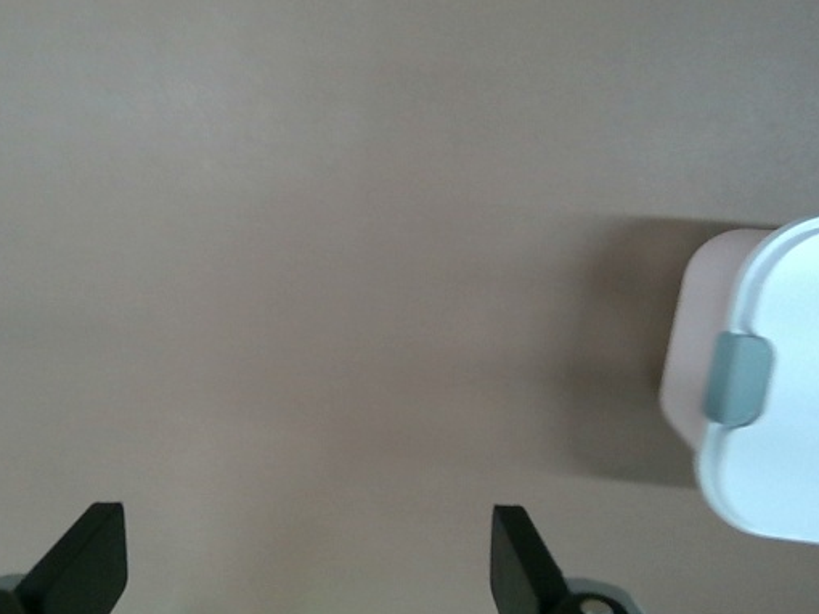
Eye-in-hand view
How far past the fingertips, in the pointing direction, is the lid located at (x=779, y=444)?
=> Around 26.7 centimetres
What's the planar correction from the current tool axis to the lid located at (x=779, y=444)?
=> Right by 31.5 centimetres / down by 6.1 centimetres
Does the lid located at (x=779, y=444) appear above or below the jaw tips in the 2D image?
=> Above
